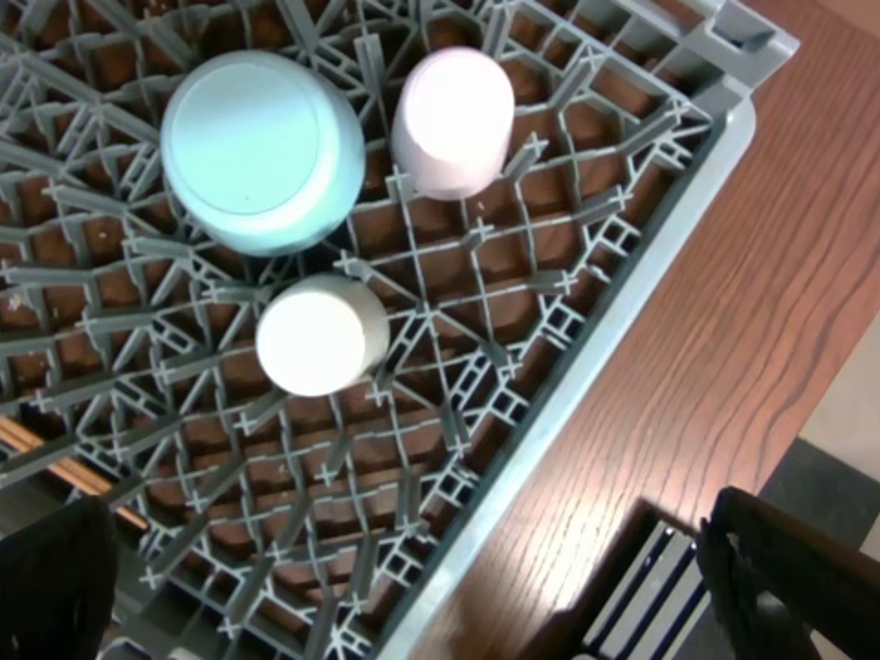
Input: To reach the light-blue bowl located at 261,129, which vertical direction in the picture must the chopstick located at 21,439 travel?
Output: up
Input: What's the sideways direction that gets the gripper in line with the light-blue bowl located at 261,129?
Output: left
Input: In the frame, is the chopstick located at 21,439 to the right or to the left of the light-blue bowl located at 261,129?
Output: left
